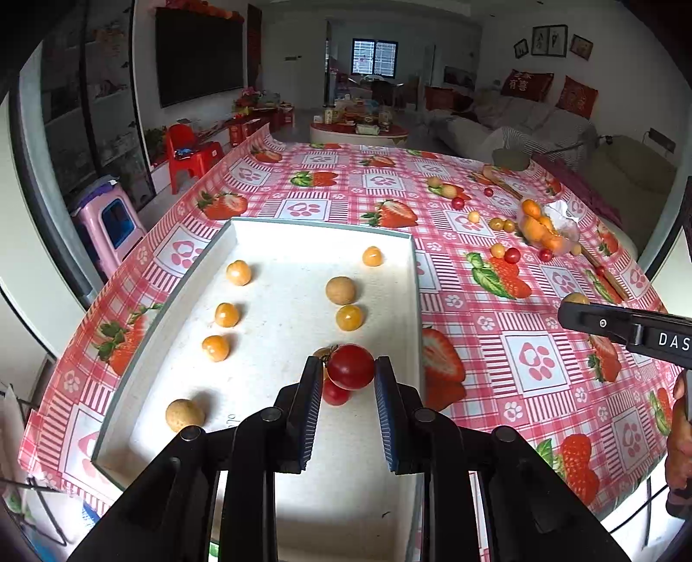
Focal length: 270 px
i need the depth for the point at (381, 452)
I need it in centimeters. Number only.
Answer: 15.6
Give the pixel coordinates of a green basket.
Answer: green basket not visible
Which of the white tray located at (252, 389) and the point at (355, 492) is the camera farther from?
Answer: white tray located at (252, 389)
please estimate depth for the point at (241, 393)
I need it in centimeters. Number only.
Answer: 17.6
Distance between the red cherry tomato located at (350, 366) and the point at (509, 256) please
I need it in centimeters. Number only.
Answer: 29.9
